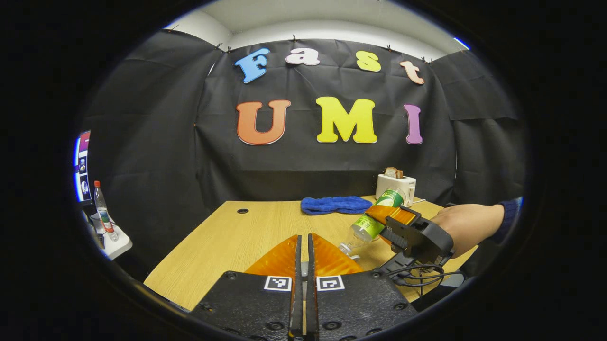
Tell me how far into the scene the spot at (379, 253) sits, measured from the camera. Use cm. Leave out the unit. 31.9
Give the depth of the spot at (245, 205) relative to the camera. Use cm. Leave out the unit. 71.3
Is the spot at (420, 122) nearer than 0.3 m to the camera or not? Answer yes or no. No.
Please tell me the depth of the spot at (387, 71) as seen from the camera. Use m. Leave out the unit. 0.691
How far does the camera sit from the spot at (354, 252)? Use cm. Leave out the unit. 34.2
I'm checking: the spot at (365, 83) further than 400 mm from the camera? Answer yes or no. Yes.
